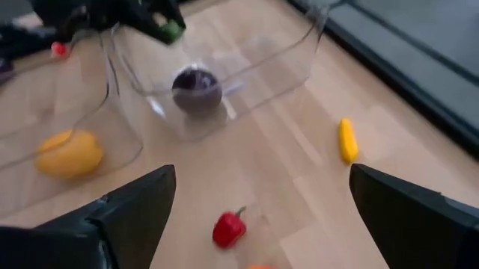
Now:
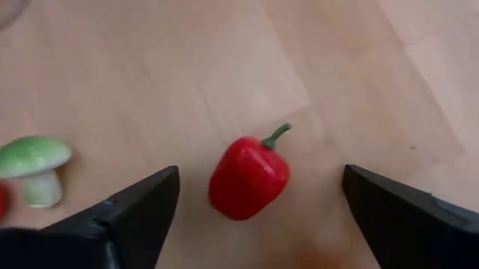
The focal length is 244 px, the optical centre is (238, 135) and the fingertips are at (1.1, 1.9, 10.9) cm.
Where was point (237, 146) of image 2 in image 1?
[224, 215]
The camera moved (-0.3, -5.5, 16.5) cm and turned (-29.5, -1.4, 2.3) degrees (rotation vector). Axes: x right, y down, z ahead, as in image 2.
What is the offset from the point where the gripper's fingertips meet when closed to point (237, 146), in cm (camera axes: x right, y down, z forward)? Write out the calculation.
In image 1: (224, 215)
Lens distortion: small
With the camera's turn undone = (224, 215) rotated by (29.5, 1.4, -2.3) degrees = (231, 86)
Shift in y = 86 − 146 = -60 px
Pixels from centre = 86 − 135 = -49 px
Depth = (focal length × move down − pixels from centre × move ahead) ÷ shift = (244 × (-5.5) − (-49) × 16.5) ÷ (-60) = (-1342 − (-808.5)) ÷ (-60) = -533.5 ÷ (-60) = 8.9 cm
Right of the camera = (x − centre x) × depth ÷ focal length = (237 − 238) × 8.9 ÷ 244 = 0.0 cm
Down from the camera = (y − centre y) × depth ÷ focal length = (146 − 135) × 8.9 ÷ 244 = 0.4 cm
From the fingertips = (right, down, depth) − fingertips = (0.0, 0.4, 8.9) − (1.1, 1.9, 10.9) = (-1.1, -1.5, -2.0) cm
Would the fingertips close on that exact spot? no
